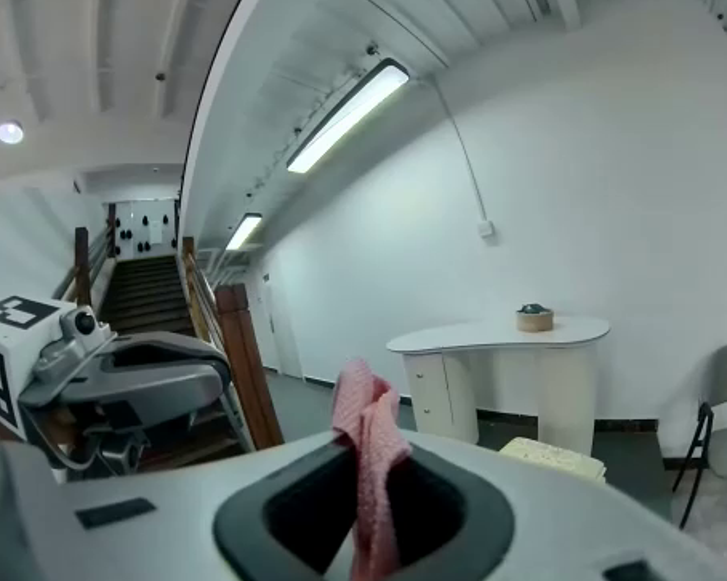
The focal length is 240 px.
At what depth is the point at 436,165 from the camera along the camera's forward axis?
165.9cm

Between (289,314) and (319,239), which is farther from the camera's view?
(289,314)

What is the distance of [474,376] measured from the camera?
160.1 cm

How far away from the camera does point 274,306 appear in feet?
13.386

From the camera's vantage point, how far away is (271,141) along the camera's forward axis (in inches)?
78.99

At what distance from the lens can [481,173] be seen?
1.433m

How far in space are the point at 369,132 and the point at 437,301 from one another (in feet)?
5.547

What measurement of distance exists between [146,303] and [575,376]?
15.268 feet

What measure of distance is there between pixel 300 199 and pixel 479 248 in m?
2.424

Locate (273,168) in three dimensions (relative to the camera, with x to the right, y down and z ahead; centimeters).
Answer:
(-98.3, -133.8, 242.3)

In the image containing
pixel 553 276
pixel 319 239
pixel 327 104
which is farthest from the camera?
pixel 319 239

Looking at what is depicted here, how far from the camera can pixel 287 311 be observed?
12.234 ft

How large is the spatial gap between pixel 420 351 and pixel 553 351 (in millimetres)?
641

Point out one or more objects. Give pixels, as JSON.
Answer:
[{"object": "cloth", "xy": [370, 464]}]

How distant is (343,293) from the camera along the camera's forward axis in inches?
102.81

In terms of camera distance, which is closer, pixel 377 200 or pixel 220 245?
pixel 377 200

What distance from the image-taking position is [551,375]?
2.820 feet

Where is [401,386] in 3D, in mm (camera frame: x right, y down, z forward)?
(355, 903, 2138)
